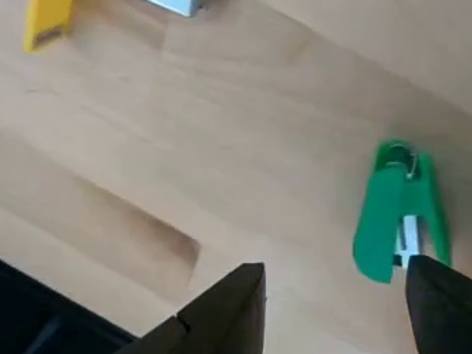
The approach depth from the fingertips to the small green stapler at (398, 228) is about 0.017m.
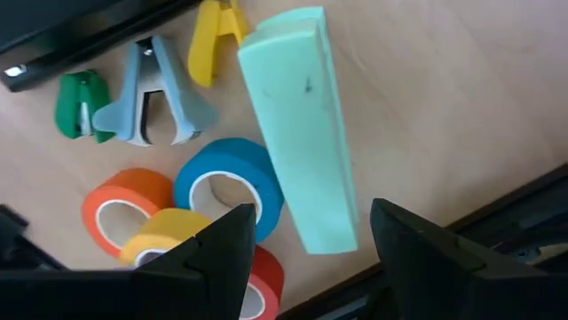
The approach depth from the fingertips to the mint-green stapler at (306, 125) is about 0.008m.
